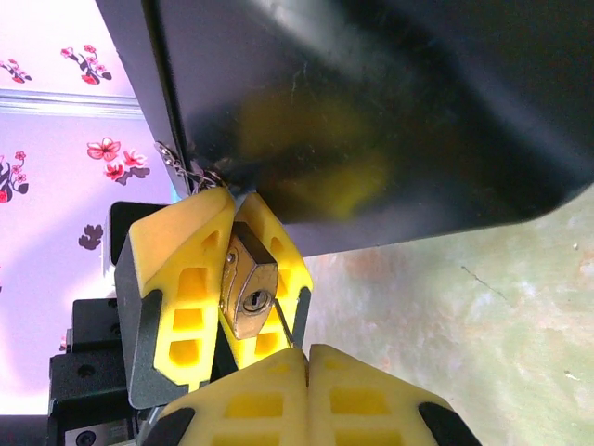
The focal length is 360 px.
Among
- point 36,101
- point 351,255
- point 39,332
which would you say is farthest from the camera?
point 36,101

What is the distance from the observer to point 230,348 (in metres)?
0.132

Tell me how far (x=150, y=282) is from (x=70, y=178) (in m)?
0.814

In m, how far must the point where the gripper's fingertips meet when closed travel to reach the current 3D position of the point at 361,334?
0.297

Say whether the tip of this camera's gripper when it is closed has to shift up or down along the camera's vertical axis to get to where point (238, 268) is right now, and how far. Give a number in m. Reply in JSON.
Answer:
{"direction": "up", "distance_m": 0.023}

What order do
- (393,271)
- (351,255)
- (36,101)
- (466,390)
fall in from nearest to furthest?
1. (466,390)
2. (393,271)
3. (351,255)
4. (36,101)

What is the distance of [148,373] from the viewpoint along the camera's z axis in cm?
11.0

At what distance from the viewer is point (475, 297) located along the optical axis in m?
0.211

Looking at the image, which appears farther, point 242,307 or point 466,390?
point 466,390

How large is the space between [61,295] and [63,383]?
0.705 metres

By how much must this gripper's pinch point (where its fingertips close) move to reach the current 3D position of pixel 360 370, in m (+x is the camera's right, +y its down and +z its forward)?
(0.011, -0.005, -0.016)

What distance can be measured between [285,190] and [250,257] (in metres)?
0.025

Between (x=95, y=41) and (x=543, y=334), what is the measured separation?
0.799m

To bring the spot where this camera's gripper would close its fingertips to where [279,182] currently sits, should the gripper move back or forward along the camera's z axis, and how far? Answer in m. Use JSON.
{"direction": "forward", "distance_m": 0.021}

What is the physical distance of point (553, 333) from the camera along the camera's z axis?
0.162 m

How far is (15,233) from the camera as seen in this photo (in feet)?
2.362

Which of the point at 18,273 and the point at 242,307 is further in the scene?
the point at 18,273

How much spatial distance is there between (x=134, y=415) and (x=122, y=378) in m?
0.014

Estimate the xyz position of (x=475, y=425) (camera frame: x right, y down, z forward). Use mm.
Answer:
(104, 119, 211)

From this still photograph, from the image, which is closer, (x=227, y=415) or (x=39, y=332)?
(x=227, y=415)

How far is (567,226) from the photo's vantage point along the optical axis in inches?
6.13

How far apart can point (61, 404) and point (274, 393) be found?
0.098 meters

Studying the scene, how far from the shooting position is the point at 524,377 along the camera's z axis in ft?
0.583

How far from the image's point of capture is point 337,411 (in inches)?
2.73

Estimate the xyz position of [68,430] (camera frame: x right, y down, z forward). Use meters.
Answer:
(-0.079, 0.070, 0.122)

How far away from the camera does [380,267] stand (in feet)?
1.086

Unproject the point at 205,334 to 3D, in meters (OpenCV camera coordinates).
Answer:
(-0.031, 0.036, 0.117)
